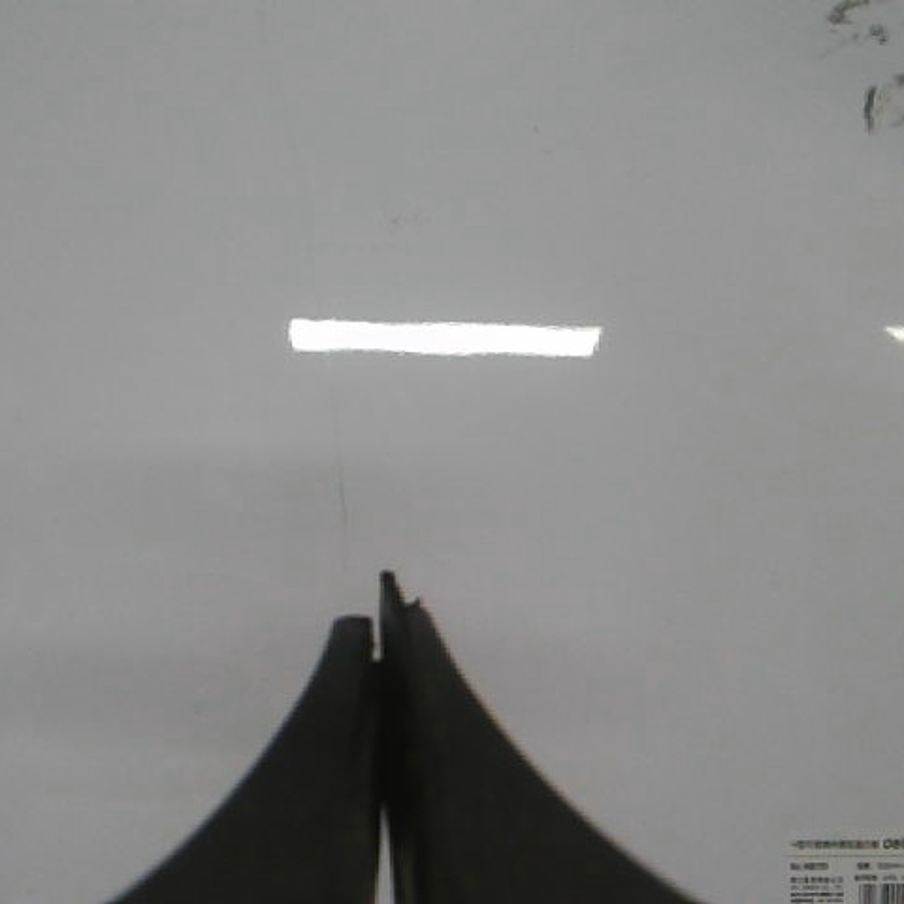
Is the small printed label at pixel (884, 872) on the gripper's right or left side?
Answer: Right, I think.
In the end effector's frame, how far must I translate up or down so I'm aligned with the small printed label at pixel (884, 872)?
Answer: It's 16.0 centimeters down.
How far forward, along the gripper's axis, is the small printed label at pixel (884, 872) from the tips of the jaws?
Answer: 12.7 centimeters or so.
